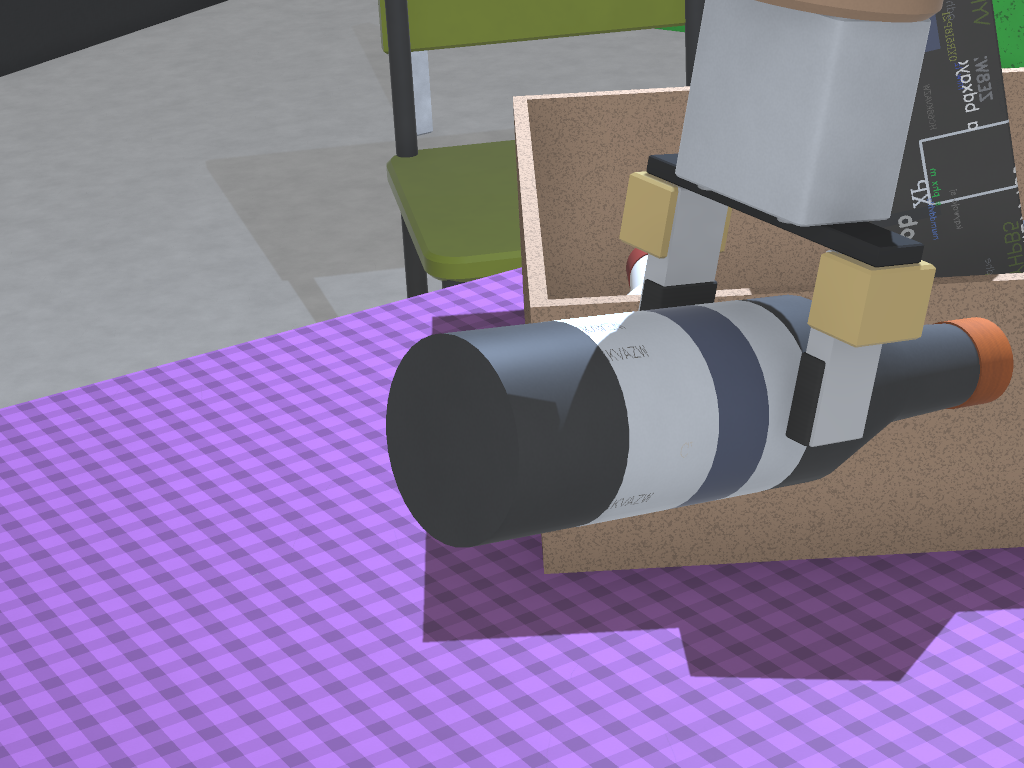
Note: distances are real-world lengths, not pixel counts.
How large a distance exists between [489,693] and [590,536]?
0.103 meters

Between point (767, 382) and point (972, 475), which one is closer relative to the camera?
point (767, 382)

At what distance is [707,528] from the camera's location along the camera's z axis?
2.940ft

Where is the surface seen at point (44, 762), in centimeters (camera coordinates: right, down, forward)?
(-17.1, 13.9, 79.2)

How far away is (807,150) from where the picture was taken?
614 mm

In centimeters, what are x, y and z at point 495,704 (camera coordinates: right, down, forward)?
(-0.6, 12.0, 81.2)

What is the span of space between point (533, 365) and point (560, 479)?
0.105ft

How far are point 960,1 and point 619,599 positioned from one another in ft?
0.892

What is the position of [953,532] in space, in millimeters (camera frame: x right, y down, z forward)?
(184, 62, 900)

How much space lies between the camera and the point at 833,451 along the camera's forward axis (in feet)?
2.179

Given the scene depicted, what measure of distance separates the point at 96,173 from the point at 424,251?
78.55 inches

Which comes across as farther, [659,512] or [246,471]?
[246,471]

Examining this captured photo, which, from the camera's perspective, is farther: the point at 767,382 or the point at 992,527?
the point at 992,527

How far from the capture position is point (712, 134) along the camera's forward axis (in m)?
0.642

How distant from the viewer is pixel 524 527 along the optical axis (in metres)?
0.596

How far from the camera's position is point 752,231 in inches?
45.48

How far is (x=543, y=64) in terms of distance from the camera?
15.852ft

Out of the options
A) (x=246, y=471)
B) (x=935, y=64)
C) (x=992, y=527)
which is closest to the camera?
(x=935, y=64)

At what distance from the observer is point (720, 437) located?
626 millimetres

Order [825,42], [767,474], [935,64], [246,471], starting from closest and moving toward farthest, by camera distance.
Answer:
[825,42]
[767,474]
[935,64]
[246,471]

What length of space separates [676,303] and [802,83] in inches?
3.84

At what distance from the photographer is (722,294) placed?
85.7 centimetres
